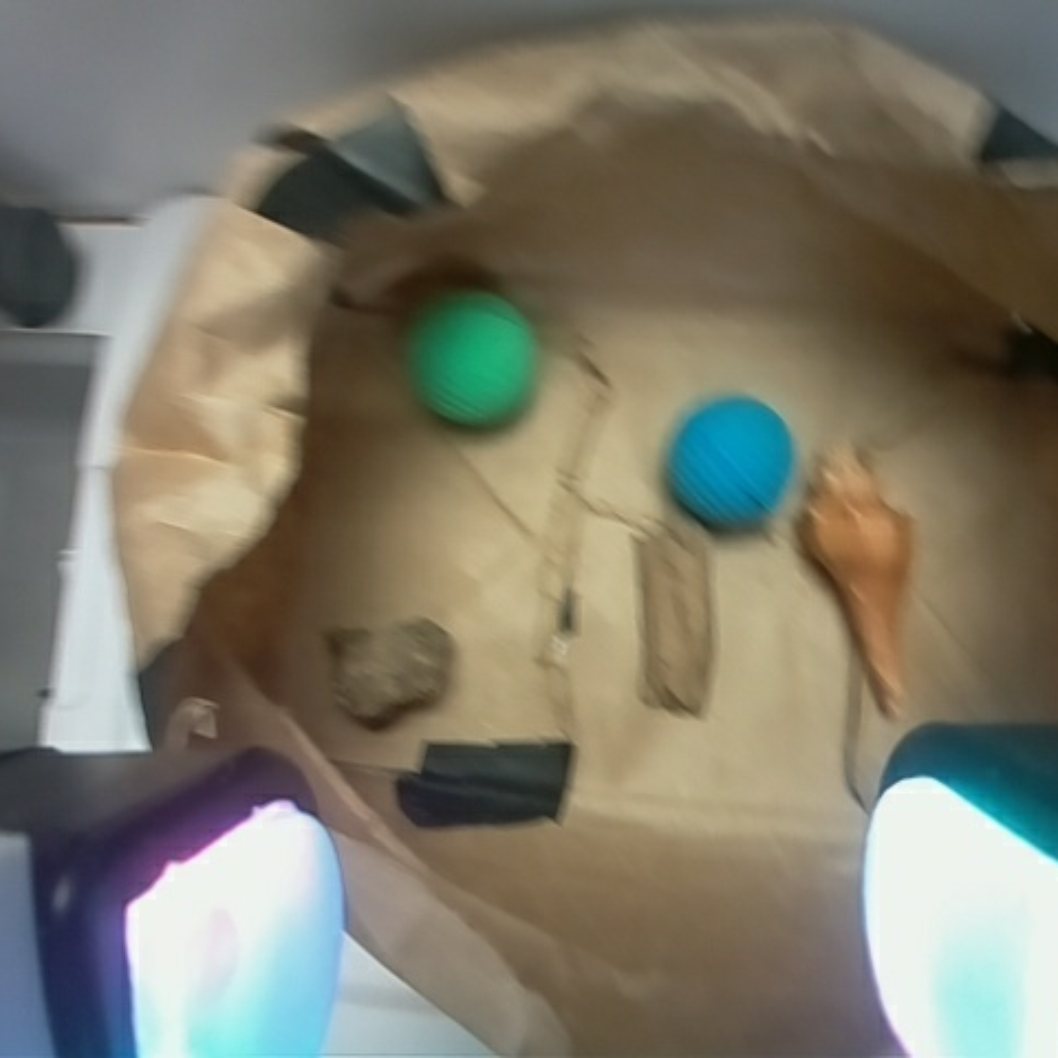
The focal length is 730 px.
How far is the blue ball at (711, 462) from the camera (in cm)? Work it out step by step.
Actual size ≈ 3.8 cm
Endpoints: (668, 462), (792, 462)
Size in pixels = 792 − 668 = 124 px
Depth = focal length × actual size / size in pixels = 730 × 3.8 / 124 = 22.4 cm
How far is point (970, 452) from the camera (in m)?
0.25
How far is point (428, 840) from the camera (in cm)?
22.7
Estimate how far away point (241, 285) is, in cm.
14.0
